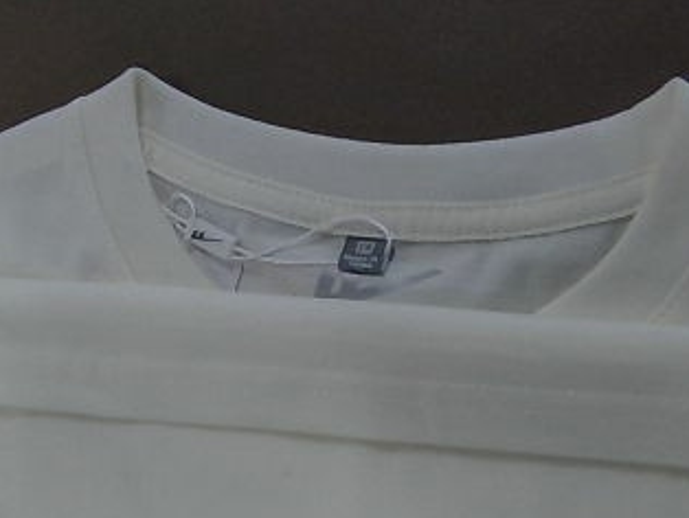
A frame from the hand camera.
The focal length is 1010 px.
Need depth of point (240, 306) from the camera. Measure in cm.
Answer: 30.9 centimeters.
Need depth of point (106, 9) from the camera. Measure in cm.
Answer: 33.3 centimeters.
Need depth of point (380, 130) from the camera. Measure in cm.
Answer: 30.5 centimeters.
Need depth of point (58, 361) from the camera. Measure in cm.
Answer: 32.2 centimeters.
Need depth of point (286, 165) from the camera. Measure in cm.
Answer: 30.6 centimeters.
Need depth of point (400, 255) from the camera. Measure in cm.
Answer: 29.8 centimeters.
